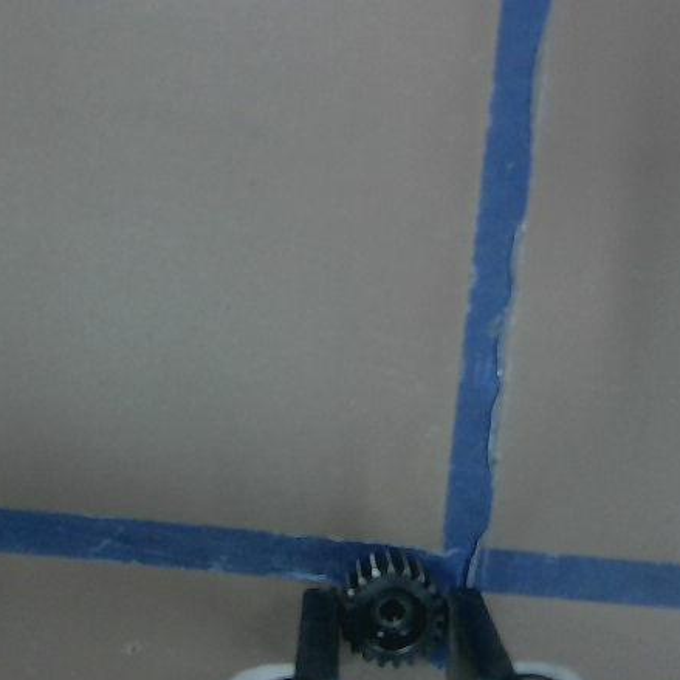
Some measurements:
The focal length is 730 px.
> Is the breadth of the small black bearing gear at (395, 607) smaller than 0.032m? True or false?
True
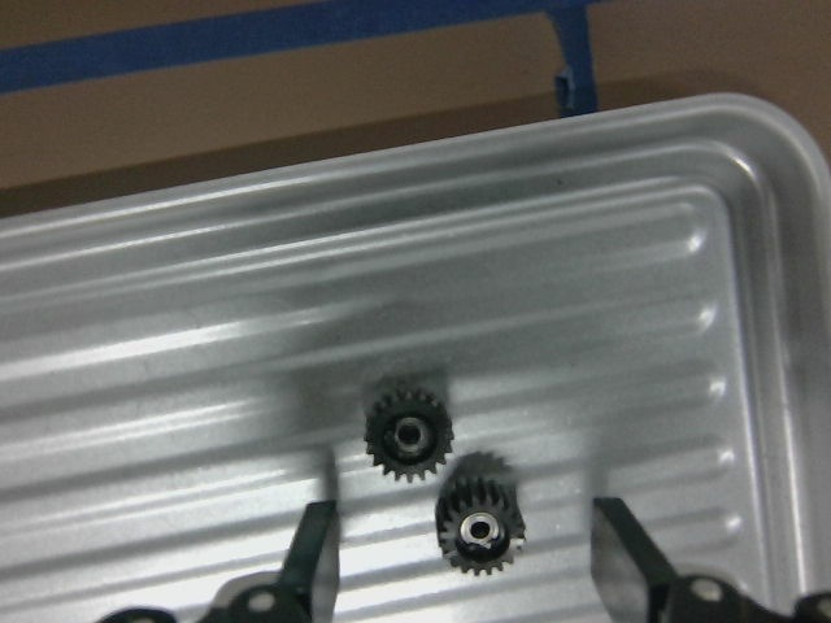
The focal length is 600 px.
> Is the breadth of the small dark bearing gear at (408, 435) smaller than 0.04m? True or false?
True
